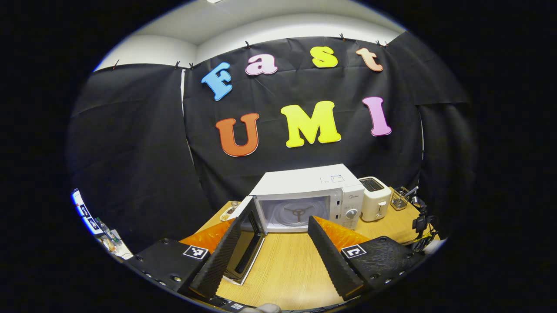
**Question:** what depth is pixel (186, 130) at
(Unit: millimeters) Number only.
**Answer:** 852

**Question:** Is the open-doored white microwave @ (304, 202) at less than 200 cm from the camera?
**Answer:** Yes.

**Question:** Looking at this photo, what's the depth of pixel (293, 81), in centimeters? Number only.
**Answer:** 75.4

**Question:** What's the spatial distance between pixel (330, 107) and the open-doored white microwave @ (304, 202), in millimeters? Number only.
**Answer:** 642

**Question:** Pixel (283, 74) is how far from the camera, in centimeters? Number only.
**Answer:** 74.5

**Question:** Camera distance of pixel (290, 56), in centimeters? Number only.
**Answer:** 70.2

